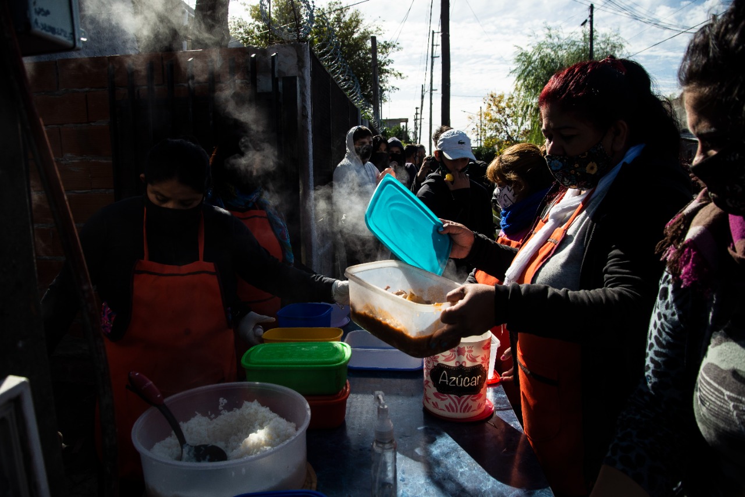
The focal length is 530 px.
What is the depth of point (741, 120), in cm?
81.2
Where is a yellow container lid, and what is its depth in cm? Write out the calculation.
Pixel: (302, 334)
Edges: (262, 336), (341, 334)
Span in the image = √((341 − 262)² + (336 − 334)²) = 79 px
Real span ≈ 22.8 cm
Distance = focal length × real span / span in the image = 530 × 22.8 / 79 = 153.0 cm
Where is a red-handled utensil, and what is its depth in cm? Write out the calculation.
Pixel: (160, 404)
Edges: (130, 372), (210, 462)
Span in the image = √((210 − 130)² + (462 − 372)²) = 120 px
Real span ≈ 23.5 cm
Distance = focal length × real span / span in the image = 530 × 23.5 / 120 = 103.8 cm
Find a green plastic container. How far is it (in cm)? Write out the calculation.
Pixel: (300, 366)
Edges: (241, 362), (346, 368)
Span in the image = √((346 − 241)² + (368 − 362)²) = 105 px
Real span ≈ 24.5 cm
Distance = focal length × real span / span in the image = 530 × 24.5 / 105 = 123.7 cm
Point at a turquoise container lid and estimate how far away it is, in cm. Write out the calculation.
Pixel: (407, 226)
Edges: (375, 188), (444, 270)
Span in the image = √((444 − 375)² + (270 − 188)²) = 107 px
Real span ≈ 30.7 cm
Distance = focal length × real span / span in the image = 530 × 30.7 / 107 = 152.1 cm
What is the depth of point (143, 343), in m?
1.384
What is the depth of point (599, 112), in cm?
118.8
